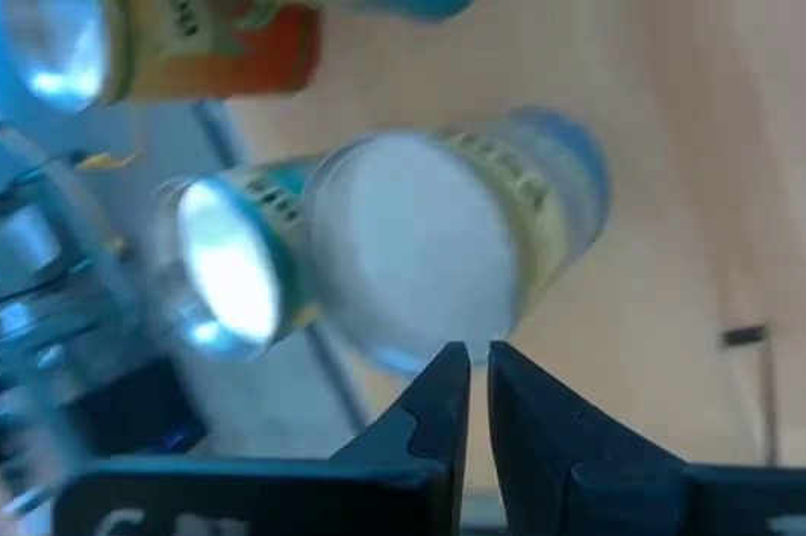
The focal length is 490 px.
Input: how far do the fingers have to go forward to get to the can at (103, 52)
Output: 3.2 inches from the fingertips.
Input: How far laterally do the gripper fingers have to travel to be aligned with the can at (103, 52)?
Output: About 4.7 inches to the left, I think.
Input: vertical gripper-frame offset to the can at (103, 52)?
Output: Should be 2.8 inches up.
